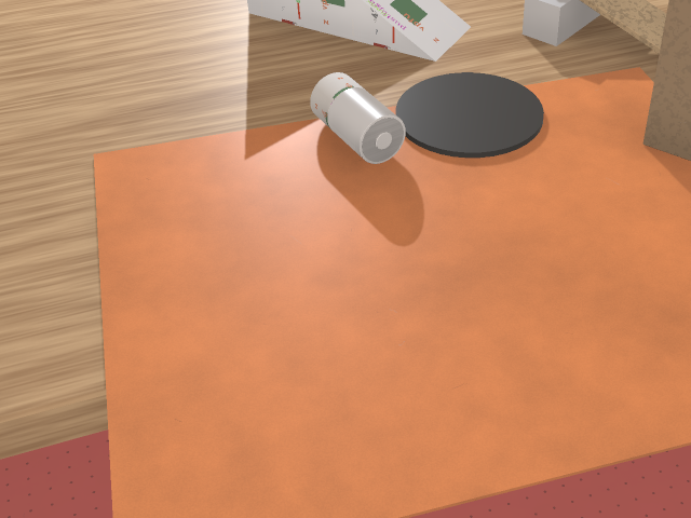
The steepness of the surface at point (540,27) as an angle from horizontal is 90°.
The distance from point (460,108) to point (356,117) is 8.5 cm.
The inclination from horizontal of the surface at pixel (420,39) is 30°.
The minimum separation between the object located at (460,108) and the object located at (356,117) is 1.3 cm.
